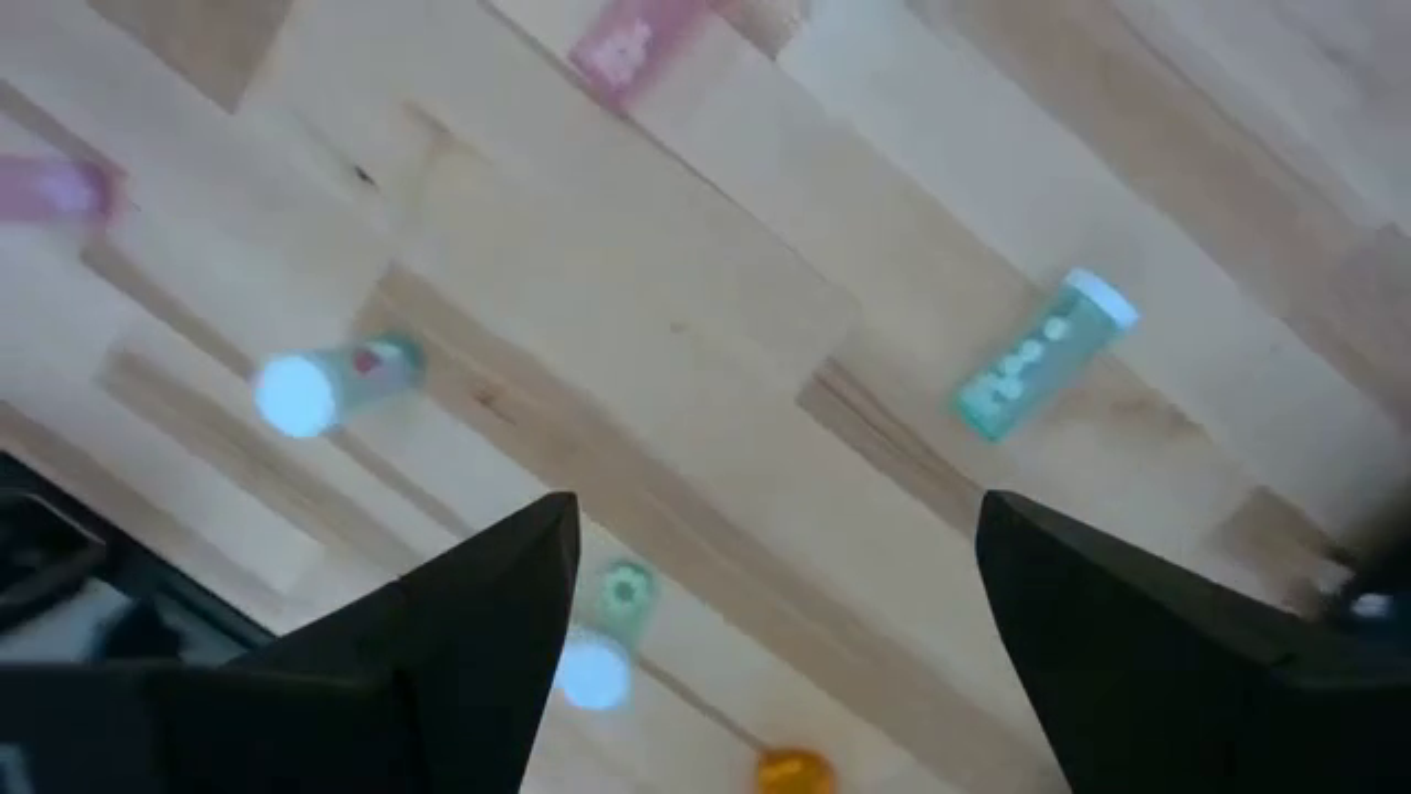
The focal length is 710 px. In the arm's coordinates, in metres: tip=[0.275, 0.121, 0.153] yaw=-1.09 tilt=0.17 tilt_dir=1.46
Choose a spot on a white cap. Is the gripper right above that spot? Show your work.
White cap: at (296, 395)
Where the gripper would land: (806, 339)
Error right in the picture ≈ -0.154 m
Error up in the picture ≈ -0.009 m
Picture right, in the arm's axes = (cos(yaw), sin(yaw)) = (cos(-1.09), sin(-1.09)) = (0.462, -0.887)
Picture up, in the arm's axes = (-sin(yaw), cos(yaw)) = (0.887, 0.462)
Move = error right × picture right + error up × picture up = -0.154 × (0.462, -0.887) + (-0.009) × (0.887, 0.462) = (-0.079, 0.132) m
Goal = tip + move = (0.275, 0.121) + (-0.079, 0.132) = (0.196, 0.253) m
Length of the move = √((-0.079)² + 0.132²) = 0.154 m
Lined up (within 0.02 m)? 0.154 ≥ 0.02, so no
